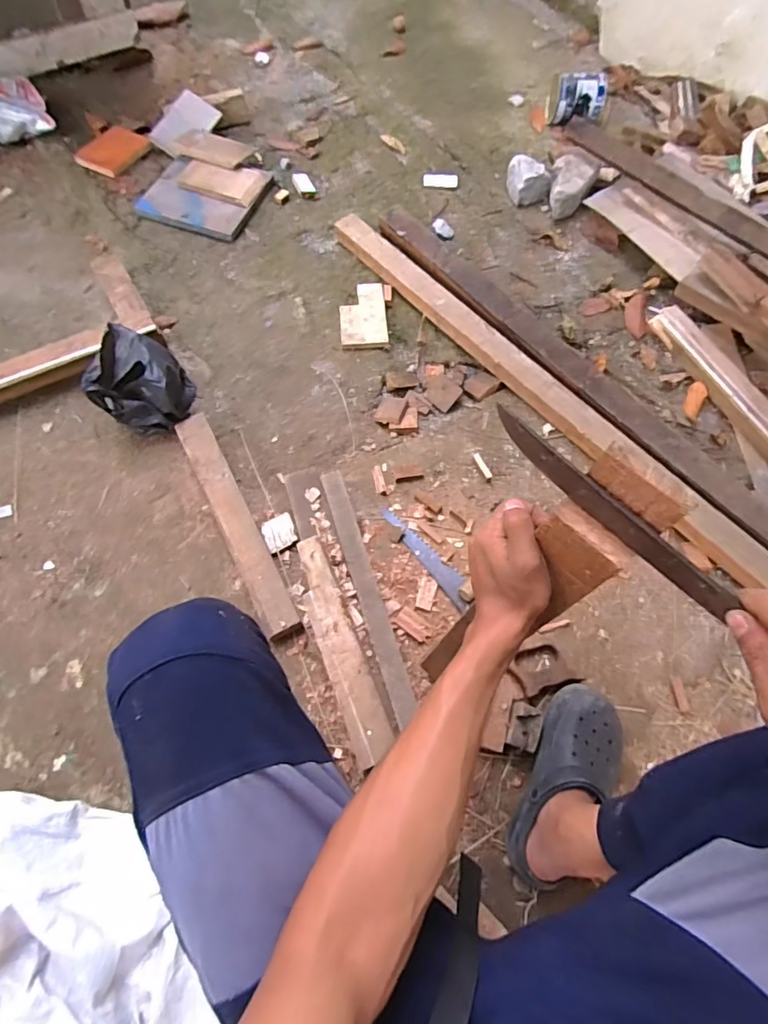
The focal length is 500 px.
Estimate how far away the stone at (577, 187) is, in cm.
127.8
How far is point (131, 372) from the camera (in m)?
0.895
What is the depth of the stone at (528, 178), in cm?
128.5
